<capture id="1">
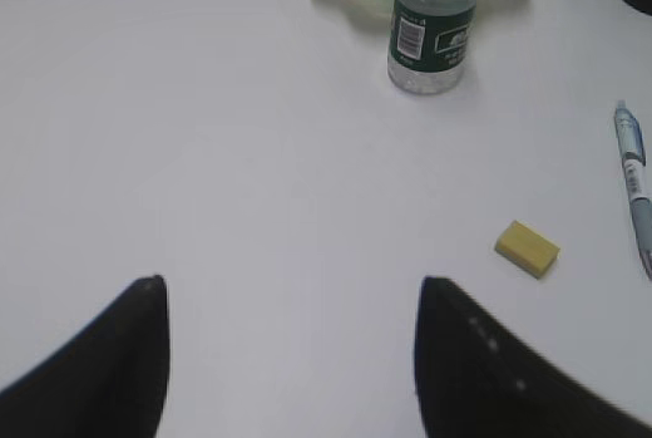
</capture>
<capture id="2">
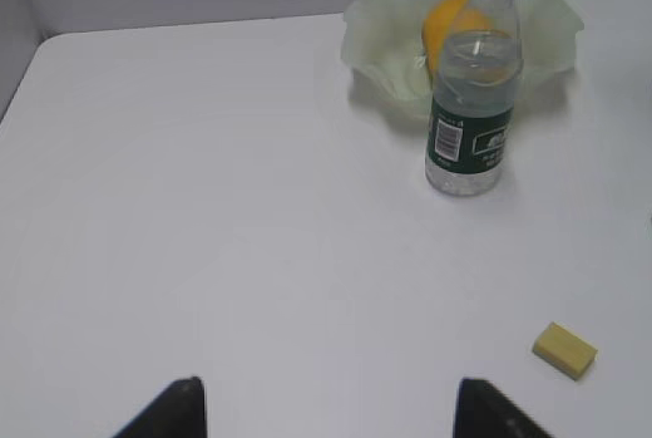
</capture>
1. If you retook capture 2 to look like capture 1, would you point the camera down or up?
down
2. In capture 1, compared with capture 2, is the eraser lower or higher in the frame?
higher
